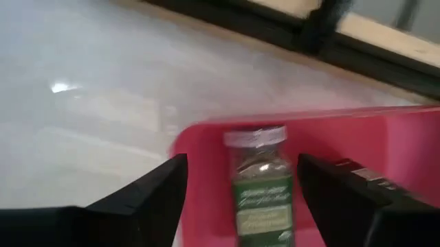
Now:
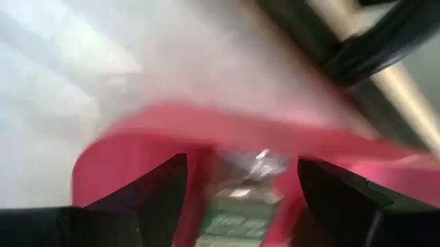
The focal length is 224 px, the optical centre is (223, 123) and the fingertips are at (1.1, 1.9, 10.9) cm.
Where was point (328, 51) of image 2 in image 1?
[292, 33]
